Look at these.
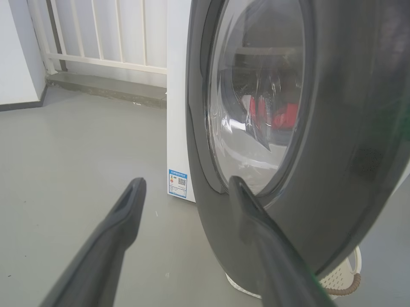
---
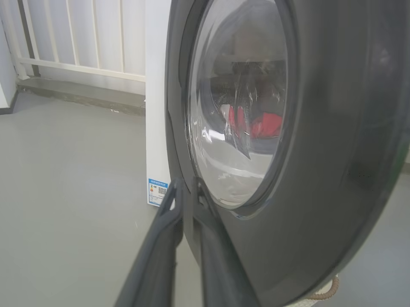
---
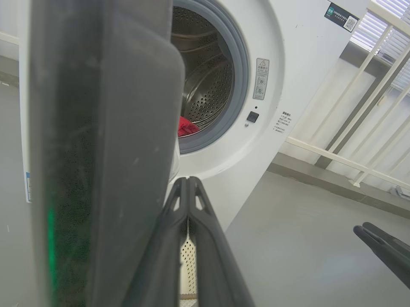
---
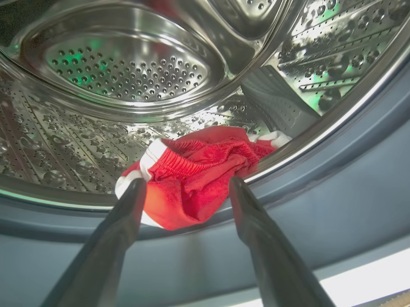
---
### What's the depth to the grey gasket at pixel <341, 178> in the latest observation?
Relative to the camera, the grey gasket at pixel <341, 178> in the latest observation sits at a depth of 131 millimeters.

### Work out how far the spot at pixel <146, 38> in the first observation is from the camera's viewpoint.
Seen from the camera, the spot at pixel <146, 38> in the first observation lies at a depth of 1341 millimeters.

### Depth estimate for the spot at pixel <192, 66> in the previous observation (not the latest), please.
Relative to the camera, the spot at pixel <192, 66> in the previous observation (not the latest) sits at a depth of 737 millimeters.

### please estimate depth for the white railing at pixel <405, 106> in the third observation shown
The camera sees the white railing at pixel <405, 106> in the third observation shown at a depth of 1434 millimeters.

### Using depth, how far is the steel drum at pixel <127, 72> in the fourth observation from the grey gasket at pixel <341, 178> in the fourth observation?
In the real scene, the steel drum at pixel <127, 72> in the fourth observation and the grey gasket at pixel <341, 178> in the fourth observation are separated by 356 millimeters, point to point.

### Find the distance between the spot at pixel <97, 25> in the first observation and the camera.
The depth at the spot at pixel <97, 25> in the first observation is 1377 millimeters.

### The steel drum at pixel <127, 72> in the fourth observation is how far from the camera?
The camera is separated from the steel drum at pixel <127, 72> in the fourth observation by 362 millimeters.

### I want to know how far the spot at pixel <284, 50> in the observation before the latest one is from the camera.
The spot at pixel <284, 50> in the observation before the latest one appears at a camera distance of 411 millimeters.

